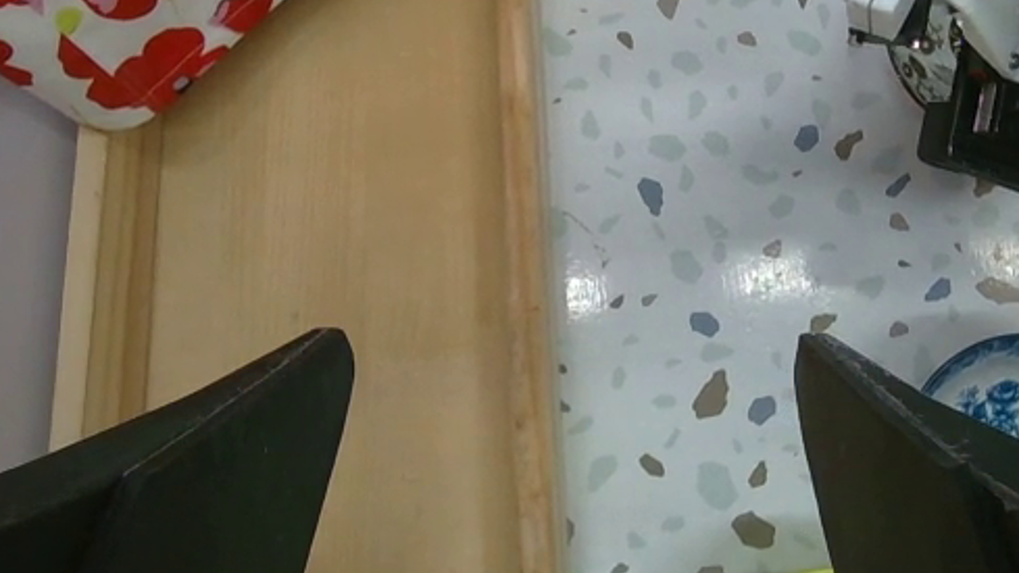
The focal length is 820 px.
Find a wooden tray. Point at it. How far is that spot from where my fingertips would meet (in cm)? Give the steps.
Where the fingertips would meet: pixel (570, 343), depth ≈ 14.8 cm
Wooden tray: pixel (344, 180), depth ≈ 44.6 cm
Ahead = object depth - fingertip depth = 44.6 - 14.8 = 29.8 cm
Right of the fingertips ≈ -14.1 cm
Down from the fingertips ≈ -4.0 cm
Distance = √(ahead² + right² + down²) = √(29.8² + (-14.1)² + (-4.0)²) = 33.2 cm
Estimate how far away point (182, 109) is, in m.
0.46
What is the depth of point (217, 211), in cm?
44.7
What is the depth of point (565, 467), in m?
0.41
